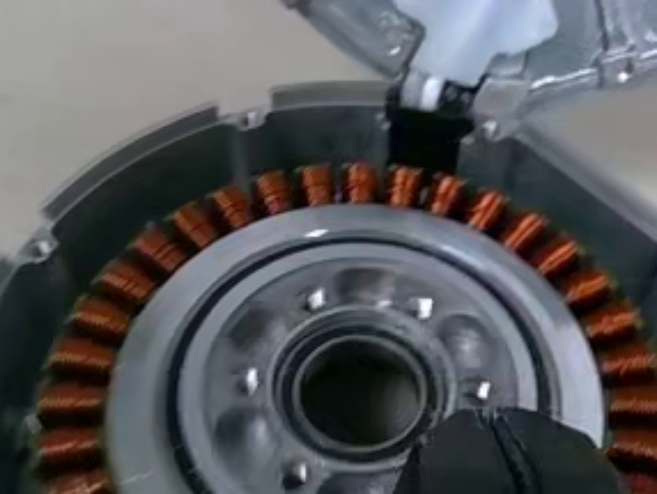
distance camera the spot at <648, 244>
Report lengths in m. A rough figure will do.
0.12 m
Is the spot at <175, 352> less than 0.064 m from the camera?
no
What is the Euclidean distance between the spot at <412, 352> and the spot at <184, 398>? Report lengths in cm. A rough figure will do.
3 cm
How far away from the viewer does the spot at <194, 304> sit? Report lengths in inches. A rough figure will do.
5 in
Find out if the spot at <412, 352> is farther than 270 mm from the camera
no
